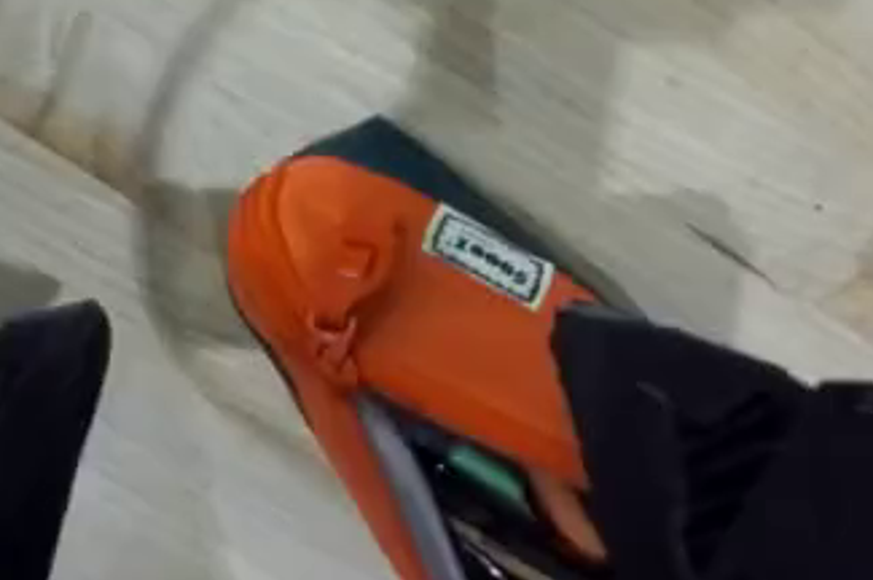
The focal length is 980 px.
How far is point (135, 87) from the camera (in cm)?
31.6
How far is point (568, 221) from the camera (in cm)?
31.3
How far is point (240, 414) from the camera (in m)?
0.339
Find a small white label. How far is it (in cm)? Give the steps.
Position in the image: (460, 243)
Endpoints: (431, 225), (546, 288)
Span in pixels = sqrt((546 - 431)^2 + (288 - 225)^2) = 131 px
Physical span: about 3.7 cm
Depth = focal length * physical span / span in pixels = 980 * 3.7 / 131 = 27.7 cm
